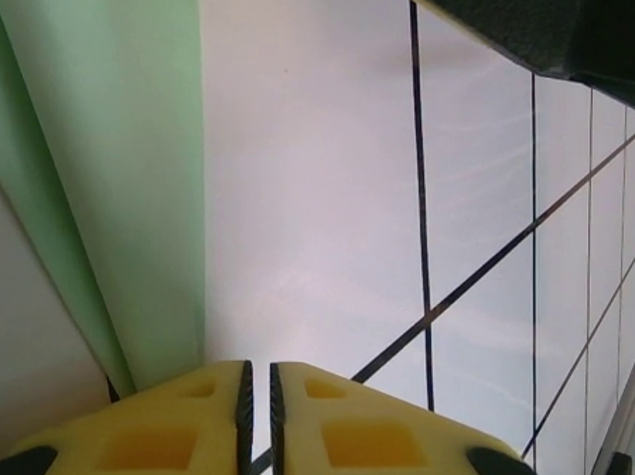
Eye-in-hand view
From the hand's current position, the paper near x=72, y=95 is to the left.
